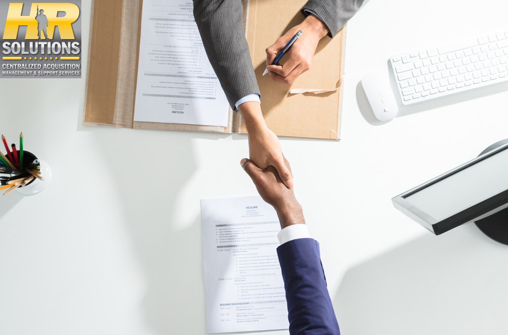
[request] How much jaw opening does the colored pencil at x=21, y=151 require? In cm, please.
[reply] 0.6 centimeters.
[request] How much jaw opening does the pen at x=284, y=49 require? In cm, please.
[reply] 1.2 centimeters.
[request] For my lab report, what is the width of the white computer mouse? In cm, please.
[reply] 5.5 centimeters.
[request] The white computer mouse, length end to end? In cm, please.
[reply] 11.1 centimeters.
